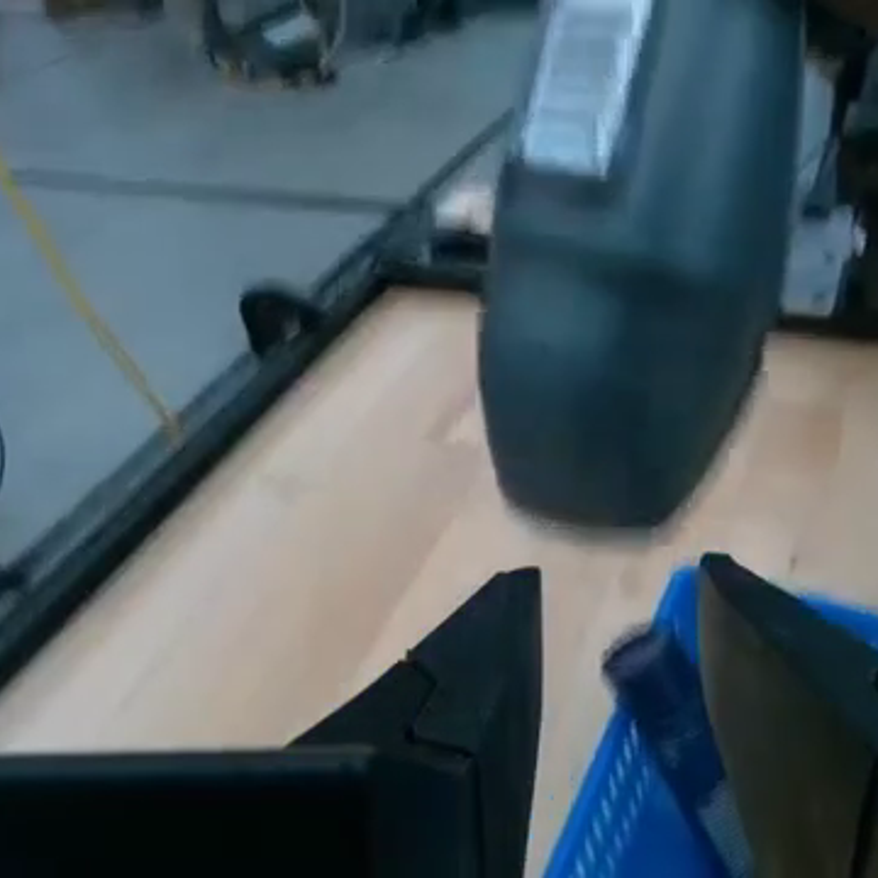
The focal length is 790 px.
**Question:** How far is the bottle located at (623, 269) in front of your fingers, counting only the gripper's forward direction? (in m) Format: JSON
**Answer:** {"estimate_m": 0.009}

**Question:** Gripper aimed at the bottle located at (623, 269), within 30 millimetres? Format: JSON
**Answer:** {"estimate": false}

